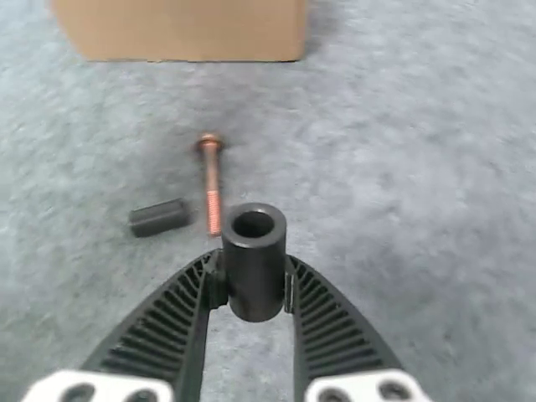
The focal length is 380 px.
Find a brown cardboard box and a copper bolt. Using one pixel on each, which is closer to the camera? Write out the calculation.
Brown cardboard box: at (106, 29), depth ~ 29.2 cm
Copper bolt: at (209, 144), depth ~ 26.4 cm
Comparison: 26.4 < 29.2
Closer to the camera: copper bolt
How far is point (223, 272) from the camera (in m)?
0.12
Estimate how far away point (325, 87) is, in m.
0.30
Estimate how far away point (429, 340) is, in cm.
21.4
